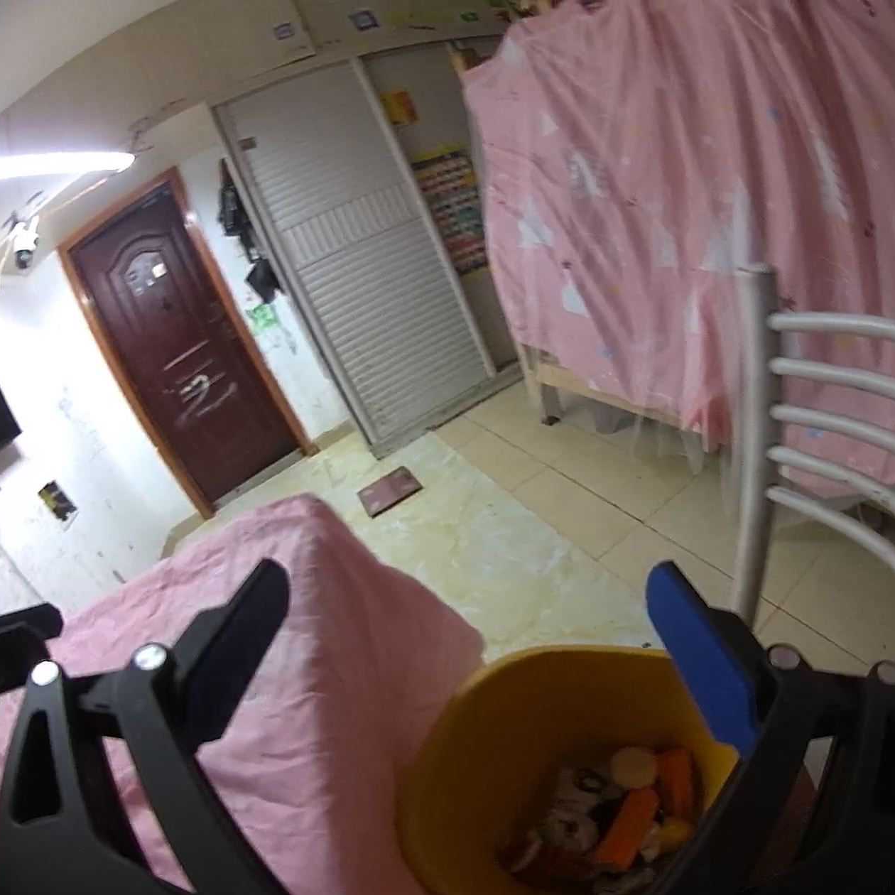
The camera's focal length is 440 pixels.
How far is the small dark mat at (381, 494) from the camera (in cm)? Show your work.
Real size ≈ 26.3 cm
Endpoints: (363, 506), (414, 476)
Size in the image = √((414 − 363)² + (506 − 476)²) = 59 px
Depth = focal length × real size ÷ size in the image = 440 × 26.3 ÷ 59 = 196.1 cm
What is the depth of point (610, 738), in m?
0.35
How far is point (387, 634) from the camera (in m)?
0.34
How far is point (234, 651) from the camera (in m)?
0.08
